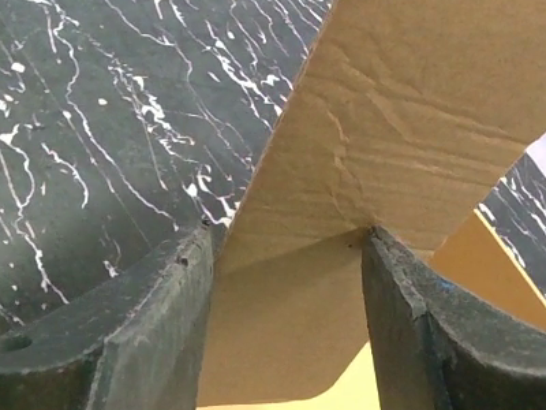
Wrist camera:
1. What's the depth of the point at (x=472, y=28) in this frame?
11.4 centimetres
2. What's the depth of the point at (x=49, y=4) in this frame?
36.0 centimetres
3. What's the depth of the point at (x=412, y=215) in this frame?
14.8 centimetres
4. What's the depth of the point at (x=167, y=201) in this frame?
34.1 centimetres
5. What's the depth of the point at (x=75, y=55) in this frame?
35.2 centimetres
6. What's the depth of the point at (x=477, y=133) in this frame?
13.4 centimetres
